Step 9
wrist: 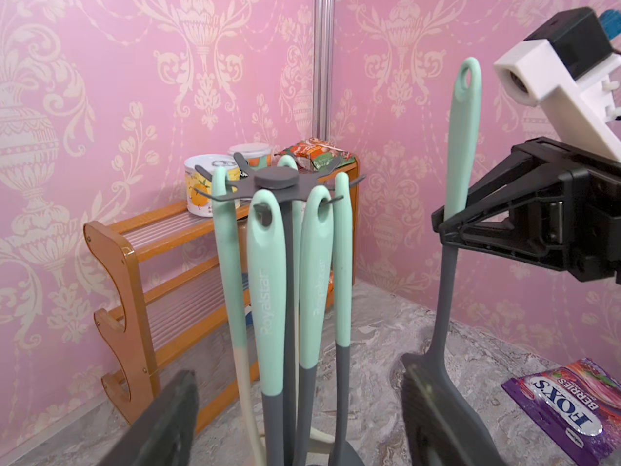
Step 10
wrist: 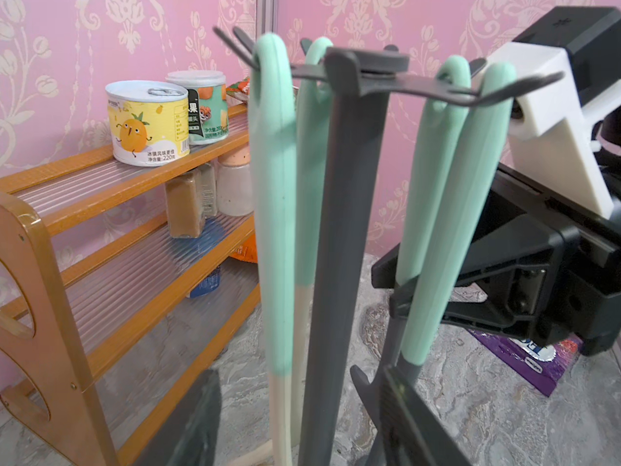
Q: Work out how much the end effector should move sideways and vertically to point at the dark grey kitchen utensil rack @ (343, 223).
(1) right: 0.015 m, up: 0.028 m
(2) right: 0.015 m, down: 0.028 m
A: (1)
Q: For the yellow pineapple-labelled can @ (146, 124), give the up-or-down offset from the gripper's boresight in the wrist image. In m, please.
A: up: 0.005 m
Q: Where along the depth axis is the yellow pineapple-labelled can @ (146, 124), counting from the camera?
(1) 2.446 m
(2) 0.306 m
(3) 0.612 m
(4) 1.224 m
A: (2)
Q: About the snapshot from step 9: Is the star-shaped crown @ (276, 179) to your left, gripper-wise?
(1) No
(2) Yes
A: (2)
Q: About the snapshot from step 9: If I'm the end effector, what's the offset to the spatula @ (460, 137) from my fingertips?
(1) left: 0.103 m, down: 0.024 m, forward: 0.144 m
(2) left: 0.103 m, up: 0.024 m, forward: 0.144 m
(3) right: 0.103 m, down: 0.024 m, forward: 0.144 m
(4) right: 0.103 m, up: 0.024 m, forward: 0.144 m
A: (4)
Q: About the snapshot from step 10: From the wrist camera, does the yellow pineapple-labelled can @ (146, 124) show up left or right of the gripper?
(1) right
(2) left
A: (2)
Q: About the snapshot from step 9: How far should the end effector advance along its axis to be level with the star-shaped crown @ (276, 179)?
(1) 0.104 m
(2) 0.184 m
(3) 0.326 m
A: (1)
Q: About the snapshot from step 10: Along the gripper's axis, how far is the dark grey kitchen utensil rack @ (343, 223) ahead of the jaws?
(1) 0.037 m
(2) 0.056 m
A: (1)
